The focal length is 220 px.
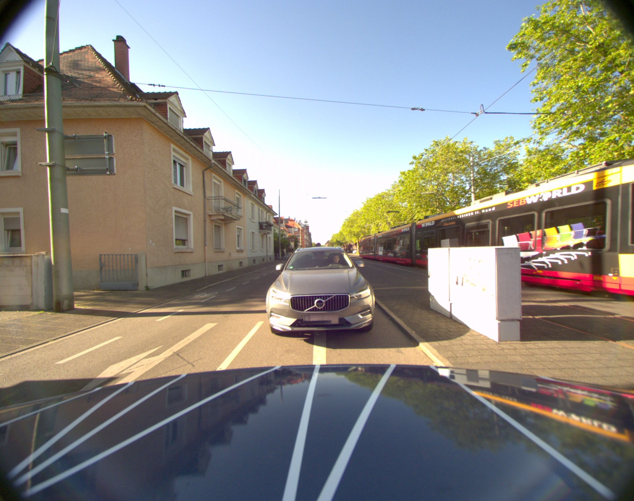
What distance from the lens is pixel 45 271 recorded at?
19.3 feet

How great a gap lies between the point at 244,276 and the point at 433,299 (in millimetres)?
12798

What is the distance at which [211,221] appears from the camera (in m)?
14.8

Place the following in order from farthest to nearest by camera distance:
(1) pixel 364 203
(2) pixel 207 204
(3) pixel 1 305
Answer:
(1) pixel 364 203 > (2) pixel 207 204 > (3) pixel 1 305

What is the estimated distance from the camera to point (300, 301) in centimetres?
347

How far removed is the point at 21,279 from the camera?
5.80 metres

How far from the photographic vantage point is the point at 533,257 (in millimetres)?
7054

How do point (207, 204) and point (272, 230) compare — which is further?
point (272, 230)

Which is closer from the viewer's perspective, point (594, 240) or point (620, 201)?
point (620, 201)

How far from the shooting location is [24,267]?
228 inches

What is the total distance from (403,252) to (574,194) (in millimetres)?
12149

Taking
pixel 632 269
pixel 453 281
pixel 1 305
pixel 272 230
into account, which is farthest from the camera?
pixel 272 230

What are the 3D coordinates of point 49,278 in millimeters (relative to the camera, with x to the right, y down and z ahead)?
(-7182, 696, 5945)

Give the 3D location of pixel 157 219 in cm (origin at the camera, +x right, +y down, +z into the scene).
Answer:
(-722, -153, 1001)

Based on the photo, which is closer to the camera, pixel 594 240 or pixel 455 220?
pixel 594 240

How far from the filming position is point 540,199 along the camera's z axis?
22.5ft

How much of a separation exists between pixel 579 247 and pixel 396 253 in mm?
13536

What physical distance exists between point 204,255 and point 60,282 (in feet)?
26.6

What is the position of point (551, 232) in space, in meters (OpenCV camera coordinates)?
(6.75, -0.60, 6.43)

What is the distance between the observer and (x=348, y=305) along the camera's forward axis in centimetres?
343

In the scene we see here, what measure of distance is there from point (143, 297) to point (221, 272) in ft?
25.2

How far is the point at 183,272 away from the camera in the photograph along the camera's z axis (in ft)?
38.5

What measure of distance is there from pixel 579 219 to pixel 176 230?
56.0ft
